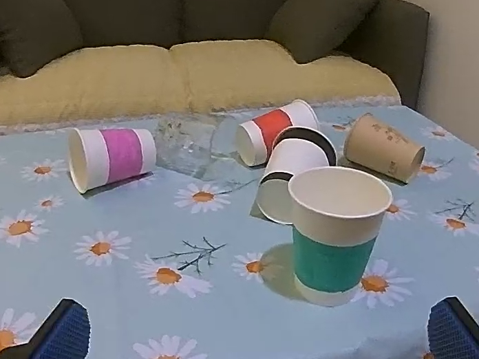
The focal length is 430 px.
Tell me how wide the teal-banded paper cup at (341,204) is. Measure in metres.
I'd put it at 0.061 m.

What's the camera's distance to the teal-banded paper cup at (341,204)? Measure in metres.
0.296 m.

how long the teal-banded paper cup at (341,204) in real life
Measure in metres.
close to 0.106 m

